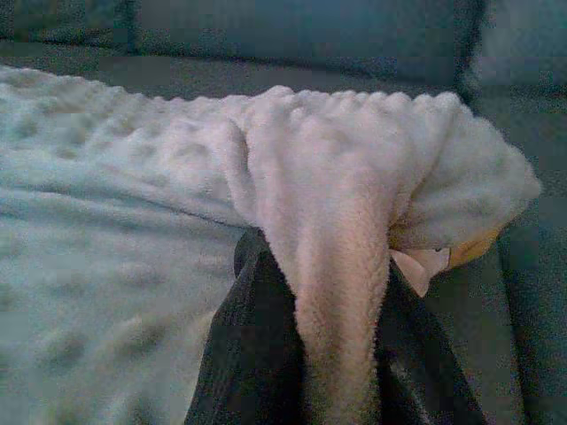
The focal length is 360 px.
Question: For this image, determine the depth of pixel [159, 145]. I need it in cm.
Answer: The depth is 12.5cm.

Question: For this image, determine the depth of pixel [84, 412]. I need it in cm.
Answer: The depth is 7.4cm.

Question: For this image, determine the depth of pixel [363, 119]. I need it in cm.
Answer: The depth is 11.3cm.

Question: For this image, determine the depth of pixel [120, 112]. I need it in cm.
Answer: The depth is 16.0cm.

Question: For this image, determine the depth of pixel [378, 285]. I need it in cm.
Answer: The depth is 6.2cm.

